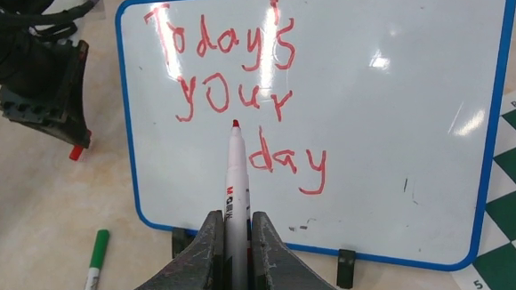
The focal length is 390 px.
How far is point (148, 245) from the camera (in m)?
0.39
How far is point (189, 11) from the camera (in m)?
0.30
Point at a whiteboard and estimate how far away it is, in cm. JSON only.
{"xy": [382, 46], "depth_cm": 26.1}
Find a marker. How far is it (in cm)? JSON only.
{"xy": [237, 182], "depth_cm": 15.1}
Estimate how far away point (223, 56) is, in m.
0.31
